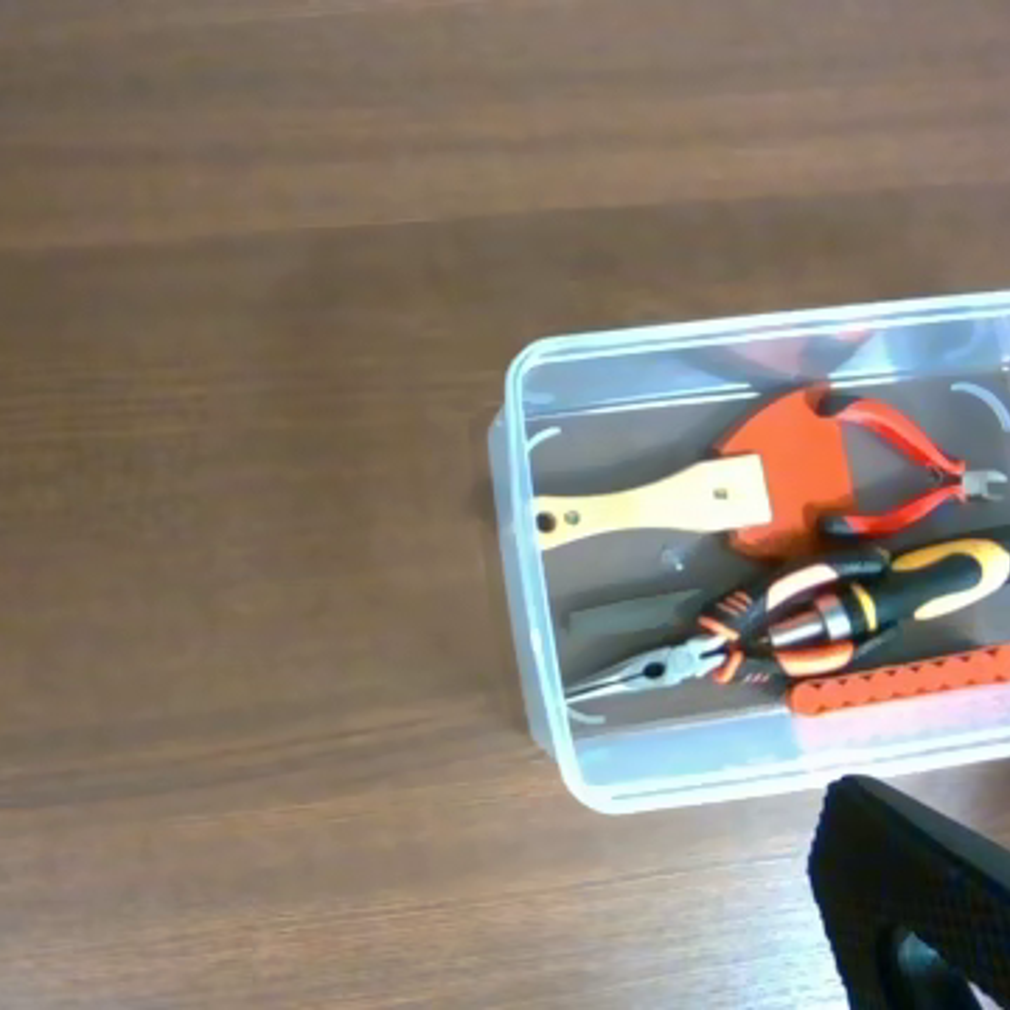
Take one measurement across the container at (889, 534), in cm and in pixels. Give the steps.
Physical size: about 19.3 cm
Opposite edges: (863, 307), (917, 769)
Apparent size = sqrt((917 - 863)^2 + (769 - 307)^2) = 465 px
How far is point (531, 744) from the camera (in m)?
0.439
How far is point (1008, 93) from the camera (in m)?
0.505
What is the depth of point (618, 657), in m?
0.448
